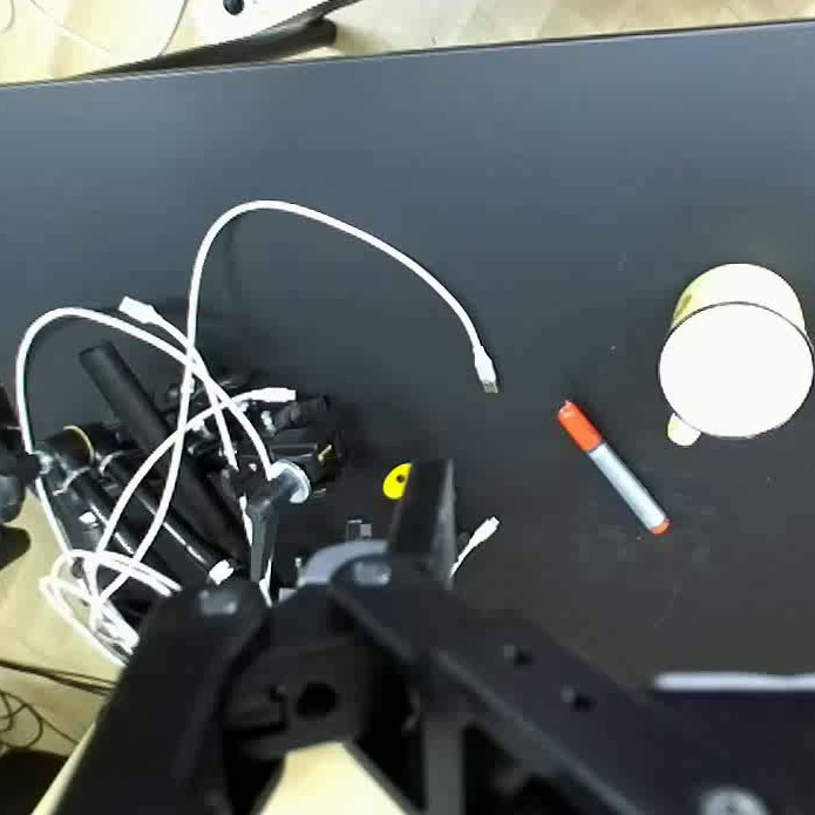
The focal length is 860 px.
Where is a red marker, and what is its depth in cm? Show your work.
Position in the image: (625, 480)
Edge pixels: (561, 406), (664, 531)
Apparent span = √((664 − 561)² + (531 − 406)²) = 162 px
Physical span ≈ 13.5 cm
Distance = focal length × physical span ÷ apparent span = 860 × 13.5 ÷ 162 = 71.7 cm
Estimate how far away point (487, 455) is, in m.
0.717
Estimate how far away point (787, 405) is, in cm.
53.5
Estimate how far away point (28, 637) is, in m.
2.520
